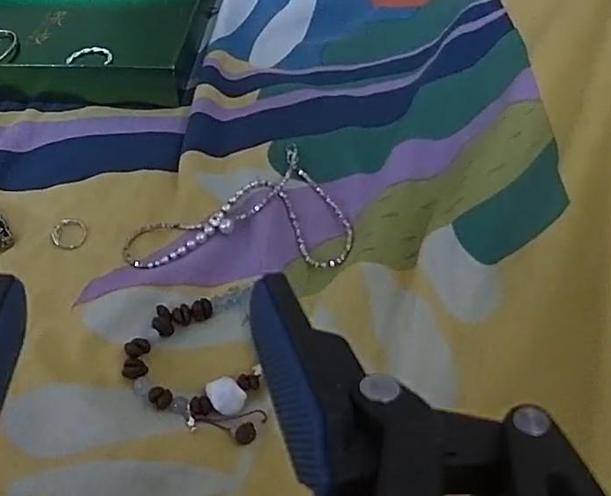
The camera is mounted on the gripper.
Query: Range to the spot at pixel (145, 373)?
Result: approximately 228 millimeters
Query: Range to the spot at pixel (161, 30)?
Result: approximately 422 millimeters
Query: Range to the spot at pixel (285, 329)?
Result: approximately 106 millimeters
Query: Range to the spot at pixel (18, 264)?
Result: approximately 269 millimeters
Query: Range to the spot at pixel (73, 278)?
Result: approximately 263 millimeters
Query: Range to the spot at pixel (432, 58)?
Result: approximately 340 millimeters
